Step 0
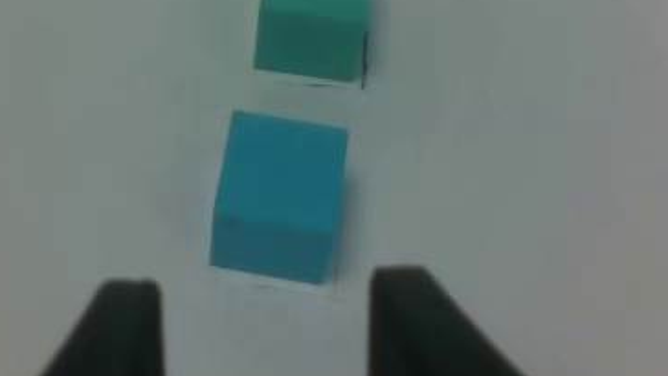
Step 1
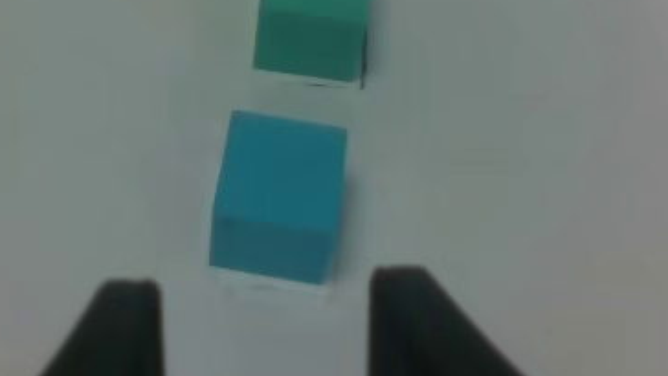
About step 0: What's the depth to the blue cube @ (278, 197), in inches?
14.3

